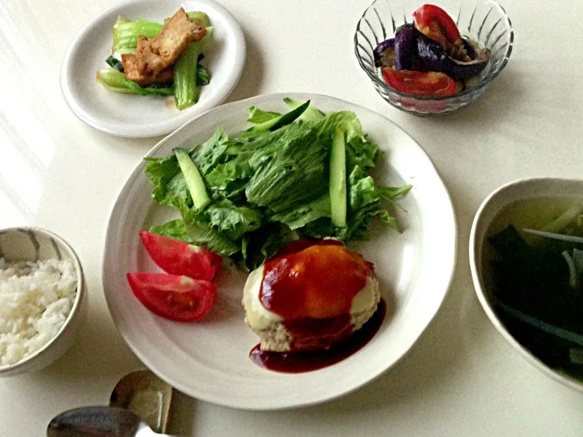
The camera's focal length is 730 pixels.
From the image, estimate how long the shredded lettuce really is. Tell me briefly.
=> Estimated 7.4 inches.
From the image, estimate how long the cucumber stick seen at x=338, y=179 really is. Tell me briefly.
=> Estimated 2.8 inches.
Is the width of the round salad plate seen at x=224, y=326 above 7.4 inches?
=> Yep.
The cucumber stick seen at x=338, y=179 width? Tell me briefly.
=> 0.5 inches or so.
